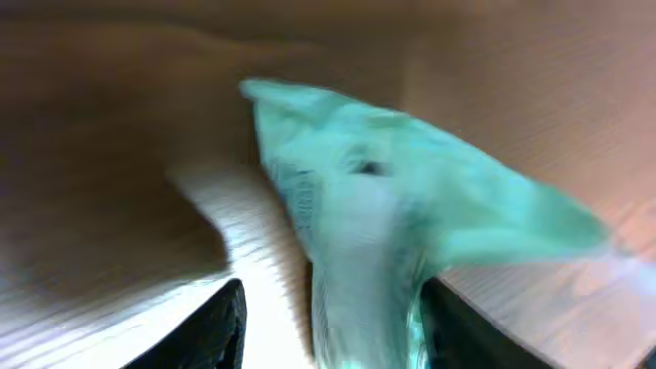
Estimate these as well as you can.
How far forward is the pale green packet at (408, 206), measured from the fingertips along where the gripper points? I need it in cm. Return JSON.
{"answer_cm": 3.7}
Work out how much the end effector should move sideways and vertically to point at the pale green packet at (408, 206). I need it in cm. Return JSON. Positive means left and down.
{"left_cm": -3.1, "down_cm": -1.2}
